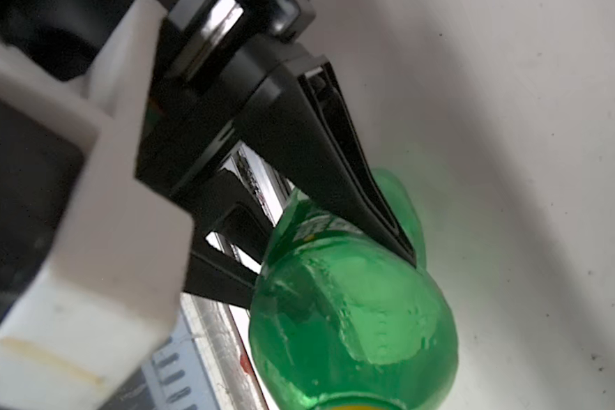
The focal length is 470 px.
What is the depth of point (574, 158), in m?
0.267
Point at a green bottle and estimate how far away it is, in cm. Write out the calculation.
Position in the image: (351, 333)
Edges: (275, 398), (455, 369)
Apparent size = √((455 - 275)² + (398 - 369)²) = 182 px
Real size ≈ 4.7 cm
Distance from the camera = focal length × real size / apparent size = 470 × 4.7 / 182 = 12.1 cm
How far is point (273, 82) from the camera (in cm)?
12.0
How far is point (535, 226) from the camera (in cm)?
26.8
